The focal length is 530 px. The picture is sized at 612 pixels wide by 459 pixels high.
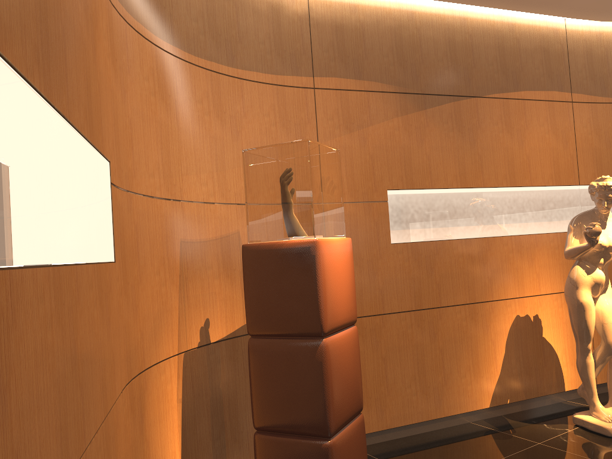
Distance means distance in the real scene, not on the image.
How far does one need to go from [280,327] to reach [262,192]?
70 cm

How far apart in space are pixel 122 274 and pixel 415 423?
2647 mm

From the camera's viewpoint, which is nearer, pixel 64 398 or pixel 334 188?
pixel 64 398

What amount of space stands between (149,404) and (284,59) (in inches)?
95.7

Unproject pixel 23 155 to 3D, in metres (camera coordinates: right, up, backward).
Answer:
(-0.59, 0.15, -1.10)

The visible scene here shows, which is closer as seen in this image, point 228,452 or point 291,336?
point 291,336

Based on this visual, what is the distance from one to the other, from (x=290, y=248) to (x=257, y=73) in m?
1.51

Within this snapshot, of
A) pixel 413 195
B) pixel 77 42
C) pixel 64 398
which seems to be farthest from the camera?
pixel 413 195

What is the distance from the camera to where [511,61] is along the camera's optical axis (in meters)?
4.49

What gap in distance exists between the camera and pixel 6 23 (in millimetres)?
1041

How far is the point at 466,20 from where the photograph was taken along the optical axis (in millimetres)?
4343

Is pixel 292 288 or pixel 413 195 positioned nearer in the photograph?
pixel 292 288

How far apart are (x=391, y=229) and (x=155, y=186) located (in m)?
1.89

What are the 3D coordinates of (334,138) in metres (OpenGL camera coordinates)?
(0.21, 0.66, -3.84)

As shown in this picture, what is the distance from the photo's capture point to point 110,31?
231cm

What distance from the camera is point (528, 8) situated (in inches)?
172

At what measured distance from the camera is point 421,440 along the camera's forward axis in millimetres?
3866

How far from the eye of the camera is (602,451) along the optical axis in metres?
3.47

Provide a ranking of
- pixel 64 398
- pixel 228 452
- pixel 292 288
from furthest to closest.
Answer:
1. pixel 228 452
2. pixel 292 288
3. pixel 64 398

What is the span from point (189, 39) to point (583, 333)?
134 inches

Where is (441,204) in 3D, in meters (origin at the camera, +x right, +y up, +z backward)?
(1.06, 0.19, -4.15)

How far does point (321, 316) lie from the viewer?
102 inches

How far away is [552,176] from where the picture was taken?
15.0 feet
